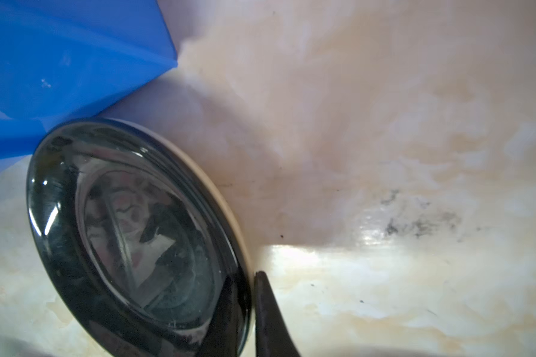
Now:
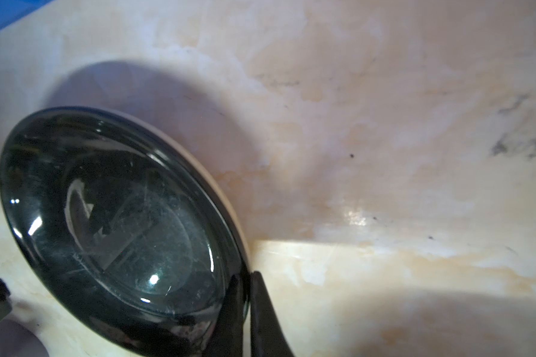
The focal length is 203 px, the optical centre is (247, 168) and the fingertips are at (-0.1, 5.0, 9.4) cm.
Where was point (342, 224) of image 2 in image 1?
[288, 290]
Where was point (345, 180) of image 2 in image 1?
[282, 256]
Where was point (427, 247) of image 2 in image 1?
[362, 309]
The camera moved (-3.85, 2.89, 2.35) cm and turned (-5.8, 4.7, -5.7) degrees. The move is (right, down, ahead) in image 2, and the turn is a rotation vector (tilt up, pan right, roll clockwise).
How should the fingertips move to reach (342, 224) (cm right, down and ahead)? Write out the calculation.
Same point in image 1: (288, 290)
Lens distortion: small
Without the rotation = (288, 290) rotated by (5.8, -4.7, 5.7) degrees = (259, 265)
Shift in x = 259 - 342 = -83 px
Pixels from centre = 259 - 247 = 12 px
Depth = (focal length × move right - pixels from centre × move ahead) / shift = (203 × (-3.85) - 12 × 2.35) / (-83) = (-781.55 - 28.2) / (-83) = -809.75 / (-83) = 9.8 cm
Right of the camera ≈ 4.6 cm
Down from the camera ≈ 2.5 cm
From the fingertips = (right, down, depth) - fingertips = (4.6, 2.5, 9.8) - (-0.1, 5.0, 9.4) = (4.7, -2.5, 0.4) cm
Is that point where the fingertips would close? no
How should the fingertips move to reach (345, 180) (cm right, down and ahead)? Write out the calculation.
Same point in image 1: (282, 256)
Lens distortion: small
Without the rotation = (282, 256) rotated by (5.8, -4.7, 5.7) degrees = (257, 234)
Shift in x = 257 - 345 = -88 px
Pixels from centre = 257 - 247 = 10 px
Depth = (focal length × move right - pixels from centre × move ahead) / shift = (203 × (-3.85) - 10 × 2.35) / (-88) = (-781.55 - 23.5) / (-88) = -805.05 / (-88) = 9.1 cm
Right of the camera = (x - centre x) × depth / focal length = (345 - 247) × 9.1 / 203 = 4.4 cm
Down from the camera = (y - centre y) × depth / focal length = (180 - 168) × 9.1 / 203 = 0.5 cm
From the fingertips = (right, down, depth) - fingertips = (4.4, 0.5, 9.1) - (-0.1, 5.0, 9.4) = (4.5, -4.5, -0.3) cm
Is that point where the fingertips would close? no
